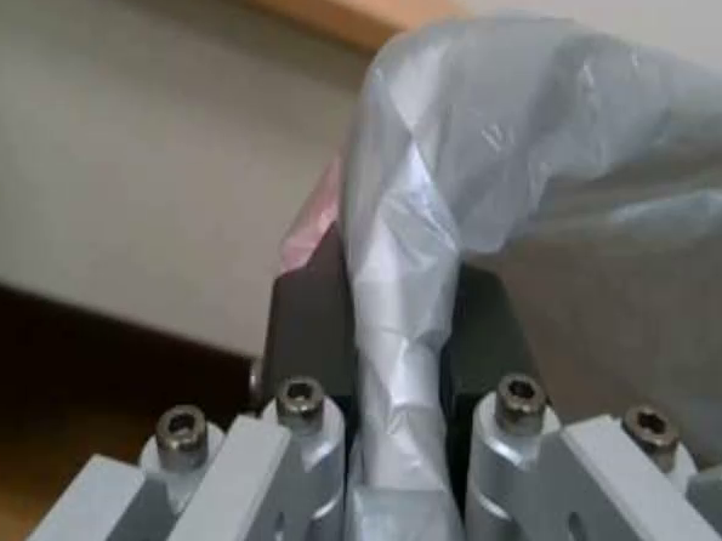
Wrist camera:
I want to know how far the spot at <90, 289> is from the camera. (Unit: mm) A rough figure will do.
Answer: roughly 307 mm
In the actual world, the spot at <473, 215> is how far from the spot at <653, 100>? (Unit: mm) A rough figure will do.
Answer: roughly 45 mm
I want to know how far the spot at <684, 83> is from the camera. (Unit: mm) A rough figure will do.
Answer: roughly 132 mm
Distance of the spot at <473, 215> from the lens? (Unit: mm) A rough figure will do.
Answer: roughly 121 mm
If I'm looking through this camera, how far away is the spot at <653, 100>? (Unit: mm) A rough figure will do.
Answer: roughly 129 mm
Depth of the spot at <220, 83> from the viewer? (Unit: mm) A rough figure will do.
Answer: roughly 280 mm
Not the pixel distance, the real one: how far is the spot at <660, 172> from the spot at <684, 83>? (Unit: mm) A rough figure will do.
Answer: roughly 15 mm
